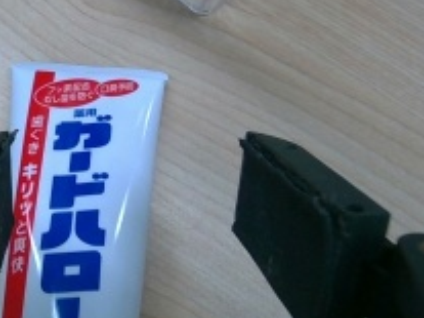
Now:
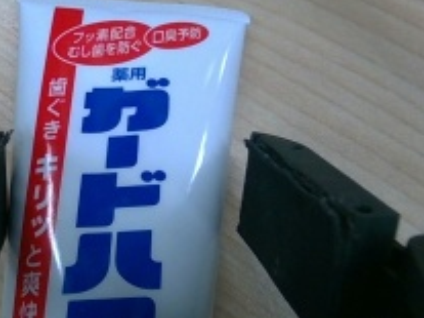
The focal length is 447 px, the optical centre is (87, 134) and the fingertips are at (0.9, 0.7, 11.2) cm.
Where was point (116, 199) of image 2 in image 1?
[76, 190]
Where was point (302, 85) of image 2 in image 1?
[206, 120]
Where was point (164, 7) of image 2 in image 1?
[110, 69]
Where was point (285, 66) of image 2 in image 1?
[194, 108]
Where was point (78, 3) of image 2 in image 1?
[51, 67]
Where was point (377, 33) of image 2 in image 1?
[256, 86]
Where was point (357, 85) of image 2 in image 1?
[244, 120]
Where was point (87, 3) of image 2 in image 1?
[57, 67]
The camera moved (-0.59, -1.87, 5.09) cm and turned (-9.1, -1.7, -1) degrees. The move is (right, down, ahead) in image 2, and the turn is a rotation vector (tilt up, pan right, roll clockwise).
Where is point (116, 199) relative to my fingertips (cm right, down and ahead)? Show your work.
In image 1: (76, 190)
Lens distortion: small
With the camera's turn undone = (76, 190) rotated by (9.1, 1.7, 1) degrees = (89, 119)
Parallax in y = 119 - 199 = -80 px
Pixels from centre = 119 - 134 = -15 px
Depth = (focal length × move down - pixels from centre × move ahead) / parallax = (447 × (-1.87) - (-15) × 5.09) / (-80) = (-835.89 - (-76.35)) / (-80) = -759.54 / (-80) = 9.5 cm
Right of the camera = (x - centre x) × depth / focal length = (116 - 87) × 9.5 / 447 = 0.6 cm
Down from the camera = (y - centre y) × depth / focal length = (199 - 134) × 9.5 / 447 = 1.4 cm
From the fingertips = (right, down, depth) - fingertips = (0.6, 1.4, 9.5) - (0.9, 0.7, 11.2) = (-0.3, 0.7, -1.7) cm
Between the fingers? yes
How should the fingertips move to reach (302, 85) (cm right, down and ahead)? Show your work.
In image 1: (206, 120)
Lens distortion: small
With the camera's turn undone = (206, 120) rotated by (9.1, 1.7, 1) degrees = (223, 50)
Parallax in x = 223 - 302 = -79 px
Pixels from centre = 223 - 87 = 136 px
Depth = (focal length × move right - pixels from centre × move ahead) / parallax = (447 × (-0.59) - 136 × 5.09) / (-79) = (-263.73 - 692.24) / (-79) = -955.97 / (-79) = 12.1 cm
Right of the camera = (x - centre x) × depth / focal length = (302 - 87) × 12.1 / 447 = 5.8 cm
Down from the camera = (y - centre y) × depth / focal length = (85 - 134) × 12.1 / 447 = -1.3 cm
From the fingertips = (right, down, depth) - fingertips = (5.8, -1.3, 12.1) - (0.9, 0.7, 11.2) = (4.9, -2.0, 0.9) cm
Between the fingers? maybe
